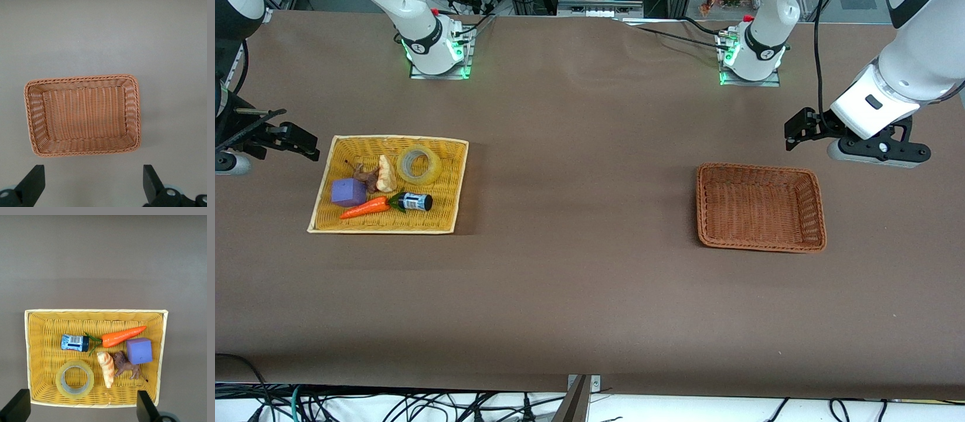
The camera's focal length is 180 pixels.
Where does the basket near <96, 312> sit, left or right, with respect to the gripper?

right

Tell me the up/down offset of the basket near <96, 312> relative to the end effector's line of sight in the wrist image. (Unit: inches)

2.5 up

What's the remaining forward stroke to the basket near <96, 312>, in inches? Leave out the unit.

13.2

